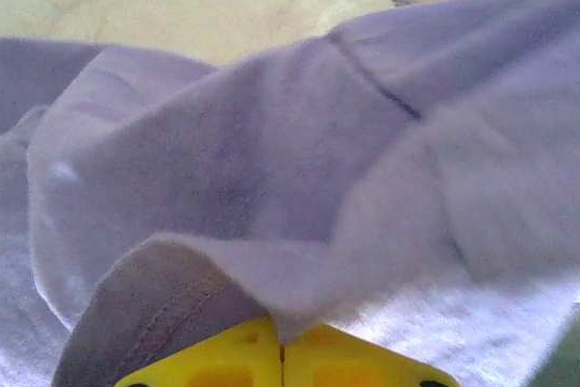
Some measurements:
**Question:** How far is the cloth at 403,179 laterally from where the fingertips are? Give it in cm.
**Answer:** right: 2.4

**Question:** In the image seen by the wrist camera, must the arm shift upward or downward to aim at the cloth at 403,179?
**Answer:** up

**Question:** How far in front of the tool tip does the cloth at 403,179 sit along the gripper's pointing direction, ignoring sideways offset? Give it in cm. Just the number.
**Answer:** 0.7

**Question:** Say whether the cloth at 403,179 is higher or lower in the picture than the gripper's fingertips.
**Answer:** higher

